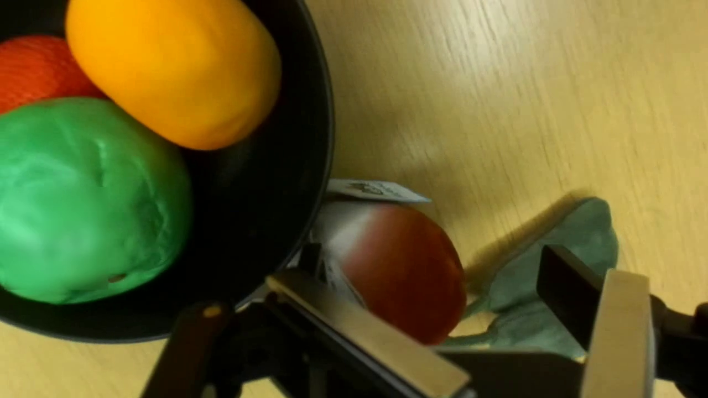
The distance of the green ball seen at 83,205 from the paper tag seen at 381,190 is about 11.8 cm.
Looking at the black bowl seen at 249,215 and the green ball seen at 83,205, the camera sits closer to the green ball.
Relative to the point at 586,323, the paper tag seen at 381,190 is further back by 6.2 cm.
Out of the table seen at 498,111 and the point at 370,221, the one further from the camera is the table seen at 498,111.
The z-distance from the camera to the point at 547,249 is 15.5 cm.
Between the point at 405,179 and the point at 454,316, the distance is 7.3 cm.
